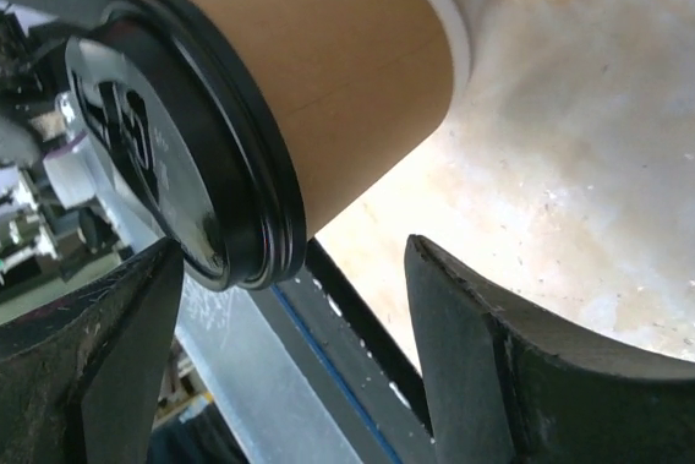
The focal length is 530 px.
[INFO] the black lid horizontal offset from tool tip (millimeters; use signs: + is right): -24
